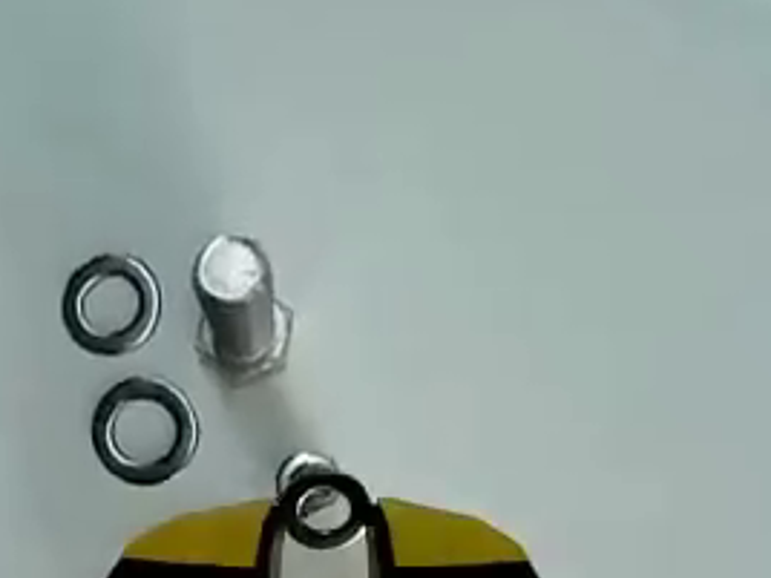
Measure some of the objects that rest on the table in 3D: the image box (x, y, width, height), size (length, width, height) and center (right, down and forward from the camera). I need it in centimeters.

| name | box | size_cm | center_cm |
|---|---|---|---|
| silver metal bolt | [193, 236, 100, 146] | [2.8, 2.1, 6.8] | [-4.2, 1.0, 16.9] |

